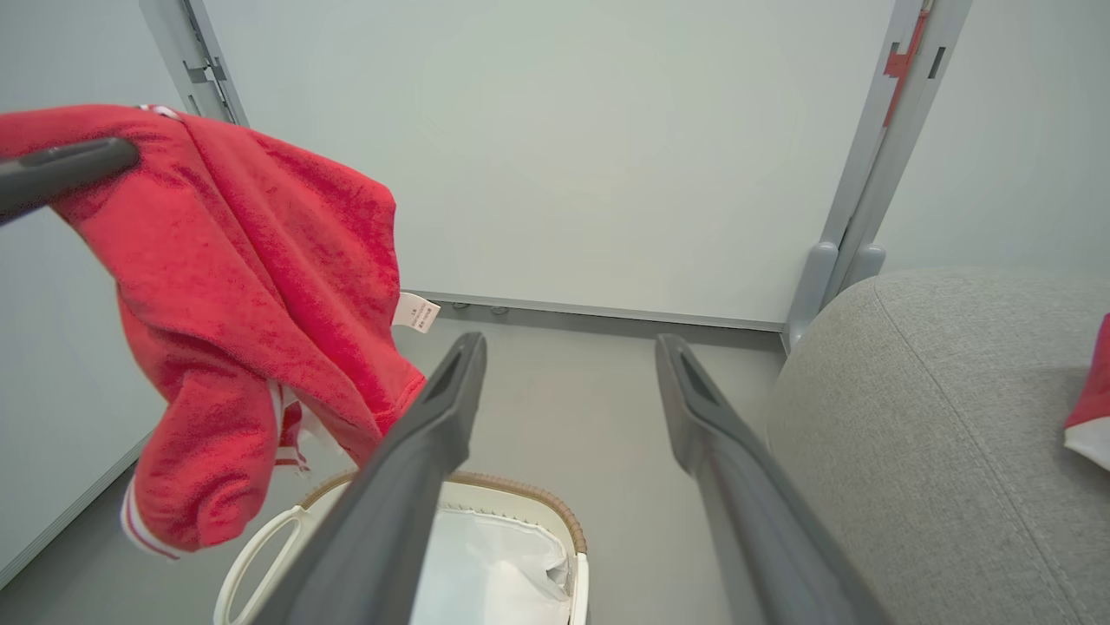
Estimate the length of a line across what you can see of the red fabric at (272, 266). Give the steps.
Real size ≈ 12.4 cm
Edge pixels: (123, 324), (392, 220)
Size in pixels = sqrt((392 - 123)^2 + (324 - 220)^2) = 288 px
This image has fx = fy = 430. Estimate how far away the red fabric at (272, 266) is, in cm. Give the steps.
Distance = focal length * real size / size in pixels = 430 * 12.4 / 288 = 18.5 cm
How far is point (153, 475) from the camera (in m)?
0.15
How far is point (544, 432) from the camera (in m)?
0.66
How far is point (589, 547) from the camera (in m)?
0.52
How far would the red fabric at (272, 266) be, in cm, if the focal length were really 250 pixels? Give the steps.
Distance = focal length * real size / size in pixels = 250 * 12.4 / 288 = 10.8 cm
